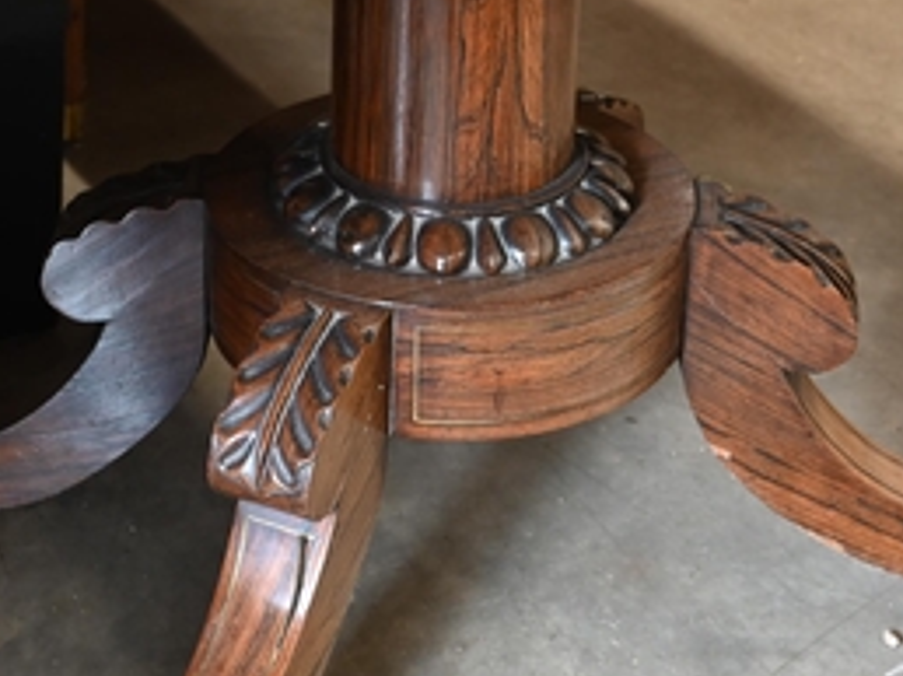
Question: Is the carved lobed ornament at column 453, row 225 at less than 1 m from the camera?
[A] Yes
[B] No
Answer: B

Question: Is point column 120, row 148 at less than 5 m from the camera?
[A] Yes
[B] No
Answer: A

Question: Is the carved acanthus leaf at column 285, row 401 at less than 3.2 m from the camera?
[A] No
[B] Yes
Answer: B

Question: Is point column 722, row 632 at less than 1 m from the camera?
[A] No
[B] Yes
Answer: A

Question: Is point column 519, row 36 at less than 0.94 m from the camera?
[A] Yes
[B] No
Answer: B

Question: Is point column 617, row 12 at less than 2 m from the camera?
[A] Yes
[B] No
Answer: B

